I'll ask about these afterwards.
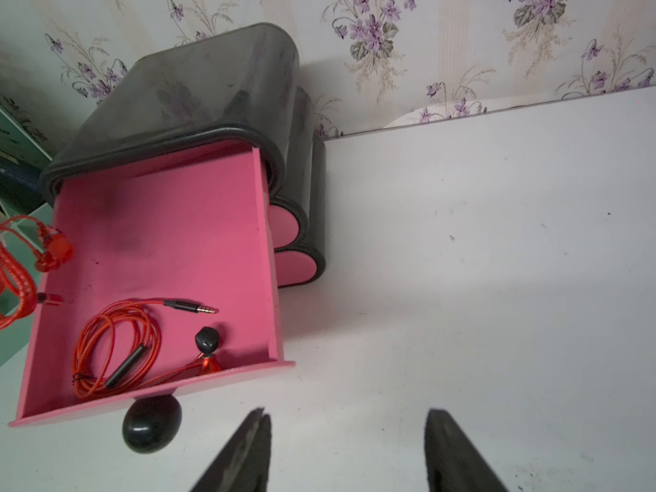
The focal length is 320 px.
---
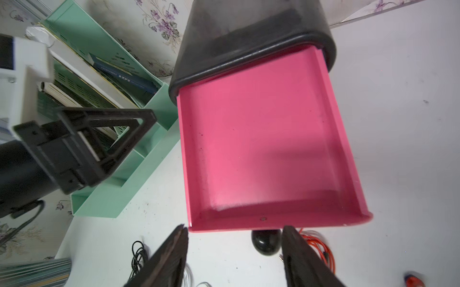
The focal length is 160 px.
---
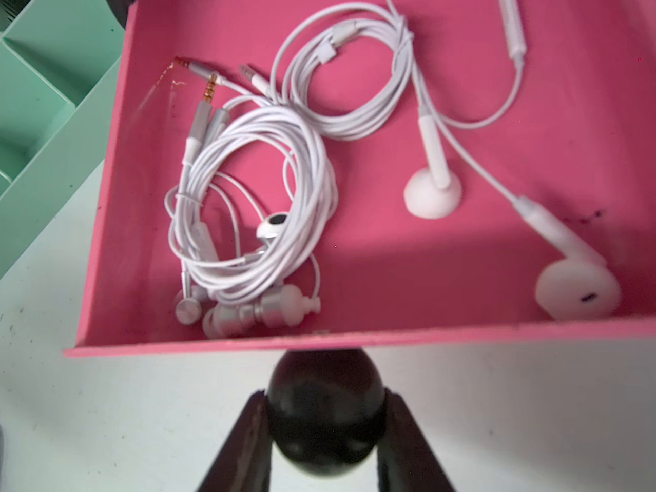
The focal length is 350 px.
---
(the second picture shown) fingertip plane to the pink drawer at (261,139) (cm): 11.1
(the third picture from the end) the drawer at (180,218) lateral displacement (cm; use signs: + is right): -13.3
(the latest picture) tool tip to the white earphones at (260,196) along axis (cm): 6.7
